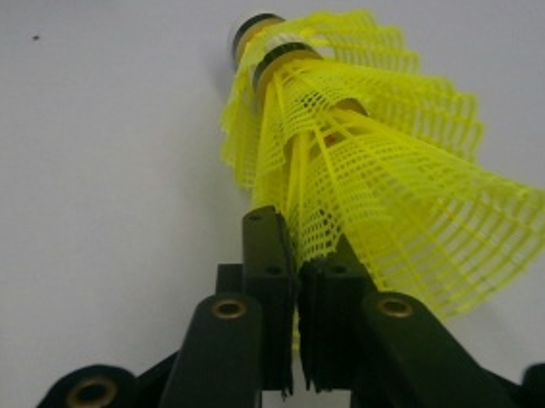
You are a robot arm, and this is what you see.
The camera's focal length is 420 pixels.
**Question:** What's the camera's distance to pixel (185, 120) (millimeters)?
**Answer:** 159

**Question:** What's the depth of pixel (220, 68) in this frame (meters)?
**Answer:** 0.180

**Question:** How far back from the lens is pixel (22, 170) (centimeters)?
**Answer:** 13.3

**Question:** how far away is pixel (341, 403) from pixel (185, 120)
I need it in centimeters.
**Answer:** 11.0

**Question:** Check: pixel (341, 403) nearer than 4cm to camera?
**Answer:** No

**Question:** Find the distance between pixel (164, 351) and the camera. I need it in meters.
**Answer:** 0.108

